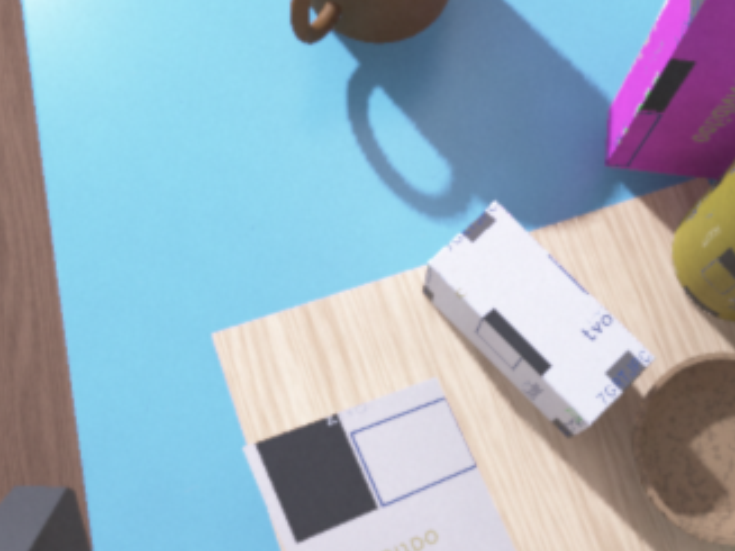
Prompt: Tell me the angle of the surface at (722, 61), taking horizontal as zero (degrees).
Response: 90

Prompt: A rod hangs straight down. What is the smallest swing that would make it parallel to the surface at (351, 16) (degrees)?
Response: 1

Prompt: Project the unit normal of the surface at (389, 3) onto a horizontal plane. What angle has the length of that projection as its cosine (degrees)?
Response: 0

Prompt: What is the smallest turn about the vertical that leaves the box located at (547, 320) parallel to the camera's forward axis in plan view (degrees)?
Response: 44

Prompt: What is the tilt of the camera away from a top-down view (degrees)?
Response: 17

